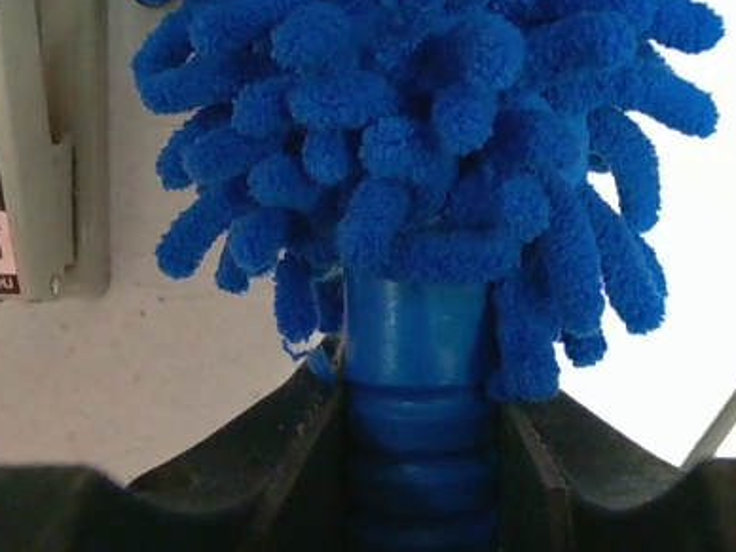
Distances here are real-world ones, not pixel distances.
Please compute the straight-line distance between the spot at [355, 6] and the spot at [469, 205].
about 3.1 centimeters
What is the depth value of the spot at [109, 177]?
about 24.2 centimeters
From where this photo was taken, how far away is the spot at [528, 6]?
about 9.8 centimeters
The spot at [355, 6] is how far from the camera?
about 10.0 centimeters
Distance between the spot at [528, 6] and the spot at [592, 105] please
about 1.7 centimeters
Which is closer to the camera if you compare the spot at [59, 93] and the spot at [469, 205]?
the spot at [469, 205]
